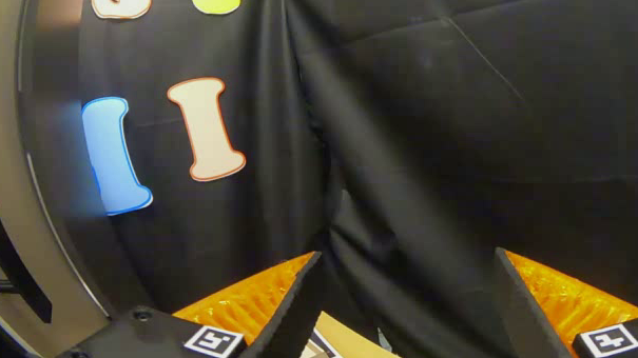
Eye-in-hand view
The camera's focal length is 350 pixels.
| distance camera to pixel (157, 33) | 78.3 cm |
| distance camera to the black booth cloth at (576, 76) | 38.3 cm |
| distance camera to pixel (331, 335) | 71.5 cm |
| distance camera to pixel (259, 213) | 97.9 cm |
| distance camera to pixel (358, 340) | 69.4 cm |
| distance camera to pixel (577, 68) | 37.7 cm |
